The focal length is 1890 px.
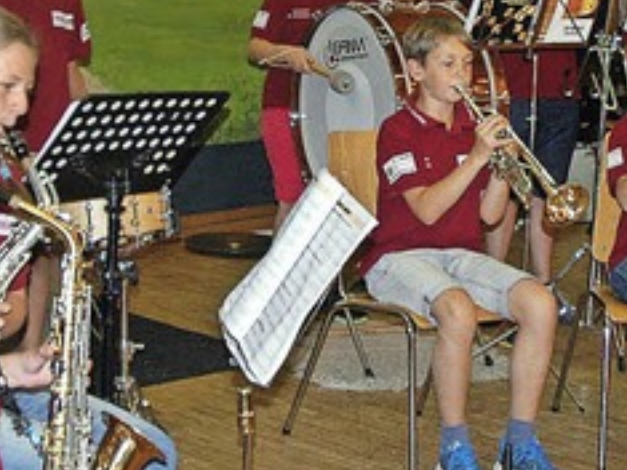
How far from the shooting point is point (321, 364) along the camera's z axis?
6542 millimetres

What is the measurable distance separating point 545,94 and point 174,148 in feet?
10.9

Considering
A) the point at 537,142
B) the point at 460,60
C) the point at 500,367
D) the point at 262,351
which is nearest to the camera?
the point at 262,351

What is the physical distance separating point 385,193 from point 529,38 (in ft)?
4.78

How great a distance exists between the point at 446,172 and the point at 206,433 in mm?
1108

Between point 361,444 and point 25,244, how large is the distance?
2249mm

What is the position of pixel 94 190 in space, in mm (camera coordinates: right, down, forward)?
(-541, -110, 4765)

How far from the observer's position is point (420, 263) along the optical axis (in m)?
5.35

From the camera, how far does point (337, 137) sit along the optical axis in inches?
228

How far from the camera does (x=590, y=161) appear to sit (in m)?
9.44

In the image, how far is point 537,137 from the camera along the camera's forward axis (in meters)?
7.77

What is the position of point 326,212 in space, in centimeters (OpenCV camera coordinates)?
(3, -5, 402)

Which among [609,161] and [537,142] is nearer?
[609,161]

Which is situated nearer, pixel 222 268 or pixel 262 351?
pixel 262 351

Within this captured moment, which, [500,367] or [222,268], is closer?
[500,367]

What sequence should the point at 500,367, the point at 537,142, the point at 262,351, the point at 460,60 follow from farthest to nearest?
1. the point at 537,142
2. the point at 500,367
3. the point at 460,60
4. the point at 262,351

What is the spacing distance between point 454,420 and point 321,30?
2.58 metres

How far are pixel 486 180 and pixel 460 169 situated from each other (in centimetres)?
41

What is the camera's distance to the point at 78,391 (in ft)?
11.6

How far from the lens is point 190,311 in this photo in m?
7.40

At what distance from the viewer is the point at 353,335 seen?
6.30 meters

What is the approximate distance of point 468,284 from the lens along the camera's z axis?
5308mm

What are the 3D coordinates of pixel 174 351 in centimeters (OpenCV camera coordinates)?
(-49, 41, 675)
